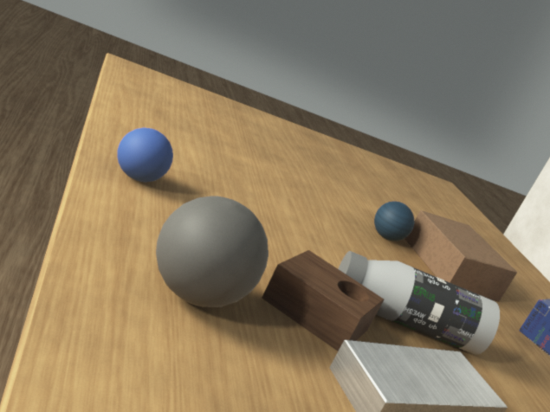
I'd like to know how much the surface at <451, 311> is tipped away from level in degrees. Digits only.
61
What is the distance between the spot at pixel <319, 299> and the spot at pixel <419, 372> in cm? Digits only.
8
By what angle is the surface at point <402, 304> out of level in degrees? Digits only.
85
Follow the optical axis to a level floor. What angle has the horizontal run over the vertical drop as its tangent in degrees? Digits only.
70
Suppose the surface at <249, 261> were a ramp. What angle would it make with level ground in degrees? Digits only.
64
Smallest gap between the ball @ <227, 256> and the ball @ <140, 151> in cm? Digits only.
10
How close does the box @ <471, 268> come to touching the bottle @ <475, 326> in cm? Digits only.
8
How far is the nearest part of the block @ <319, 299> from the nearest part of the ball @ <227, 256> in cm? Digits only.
2
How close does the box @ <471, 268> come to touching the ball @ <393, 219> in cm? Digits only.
1
